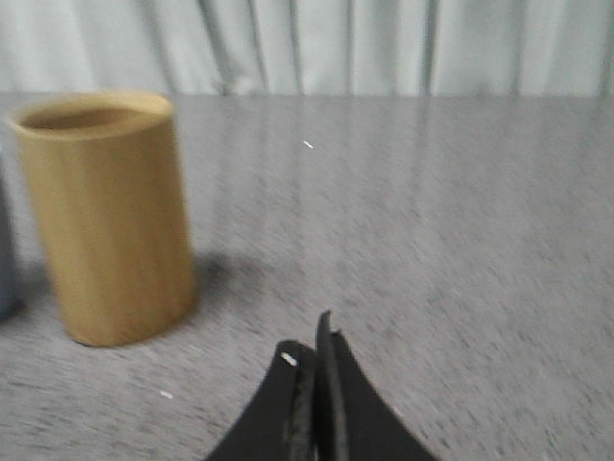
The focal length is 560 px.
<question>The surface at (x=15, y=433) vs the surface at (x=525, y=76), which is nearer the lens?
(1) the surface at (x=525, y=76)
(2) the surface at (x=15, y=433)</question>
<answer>2</answer>
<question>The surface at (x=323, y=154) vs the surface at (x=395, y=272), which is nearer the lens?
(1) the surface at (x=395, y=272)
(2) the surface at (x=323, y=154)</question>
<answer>1</answer>
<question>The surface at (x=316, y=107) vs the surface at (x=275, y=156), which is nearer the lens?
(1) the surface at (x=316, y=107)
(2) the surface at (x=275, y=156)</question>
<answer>2</answer>
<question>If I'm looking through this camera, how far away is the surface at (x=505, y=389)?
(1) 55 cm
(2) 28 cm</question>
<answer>2</answer>
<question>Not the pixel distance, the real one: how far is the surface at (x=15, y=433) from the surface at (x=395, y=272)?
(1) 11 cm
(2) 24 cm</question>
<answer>2</answer>
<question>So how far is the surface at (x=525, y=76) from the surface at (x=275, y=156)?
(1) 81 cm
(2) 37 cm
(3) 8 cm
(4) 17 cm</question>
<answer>2</answer>
